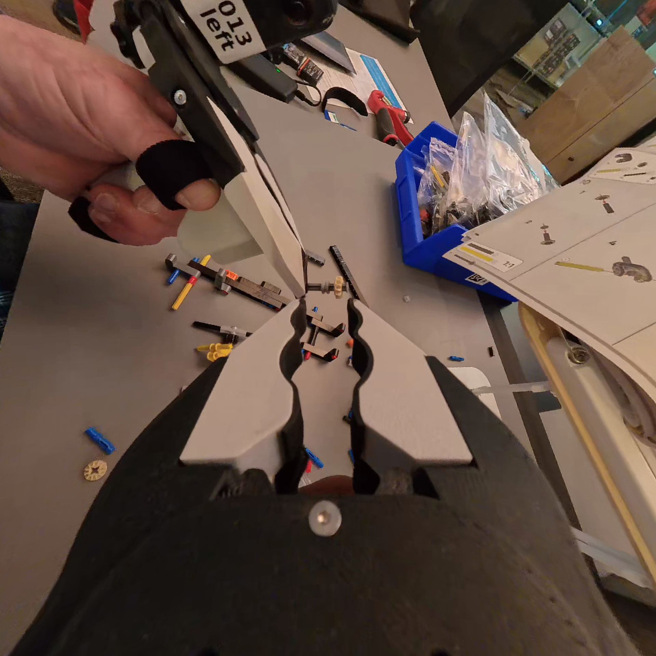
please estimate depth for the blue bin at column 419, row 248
38.3 centimeters
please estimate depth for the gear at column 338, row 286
15.2 centimeters
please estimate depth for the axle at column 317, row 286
15.3 centimeters
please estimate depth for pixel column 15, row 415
19.1 centimeters
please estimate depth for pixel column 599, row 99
222.0 centimeters
